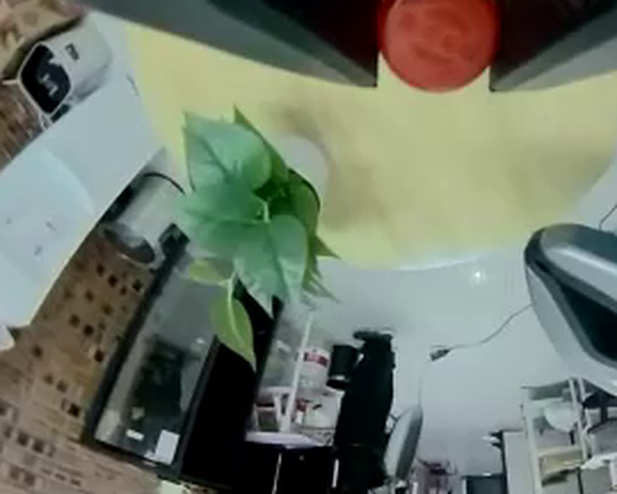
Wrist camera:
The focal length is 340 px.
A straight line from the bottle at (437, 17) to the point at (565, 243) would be 0.099m long.
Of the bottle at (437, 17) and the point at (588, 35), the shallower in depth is the point at (588, 35).
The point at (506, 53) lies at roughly 0.084m from the camera.
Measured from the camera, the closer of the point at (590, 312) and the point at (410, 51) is the point at (410, 51).
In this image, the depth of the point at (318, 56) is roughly 0.086m.
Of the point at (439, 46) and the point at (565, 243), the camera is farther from the point at (565, 243).
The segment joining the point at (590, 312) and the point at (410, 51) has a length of 0.151m.
